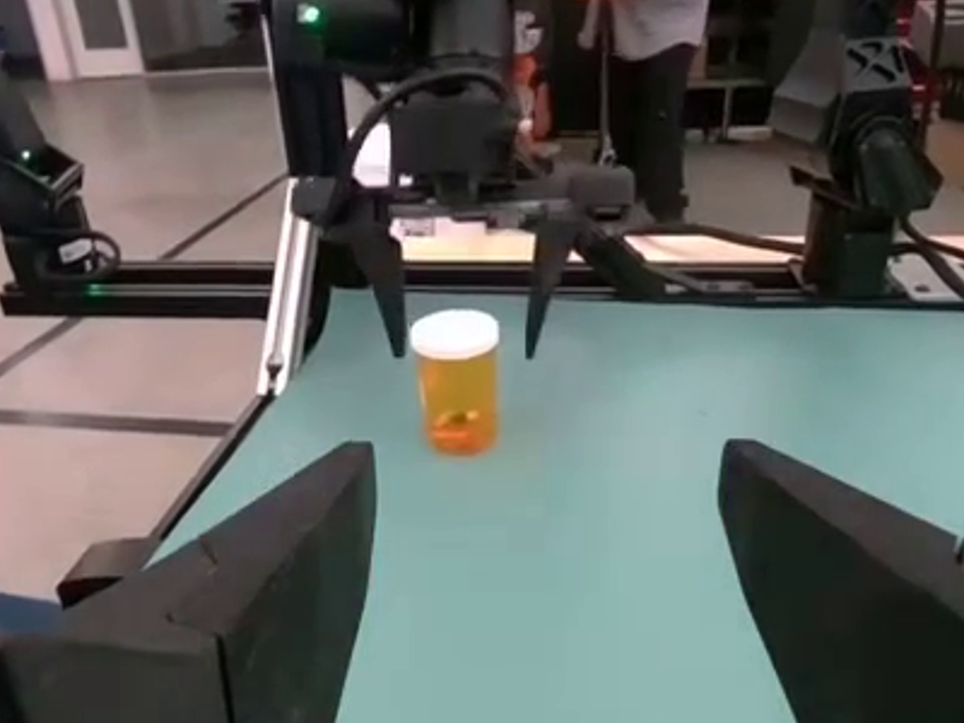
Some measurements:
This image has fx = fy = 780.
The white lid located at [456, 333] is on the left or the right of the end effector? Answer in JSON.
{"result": "left"}
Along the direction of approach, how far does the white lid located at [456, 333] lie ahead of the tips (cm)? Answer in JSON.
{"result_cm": 27.7}
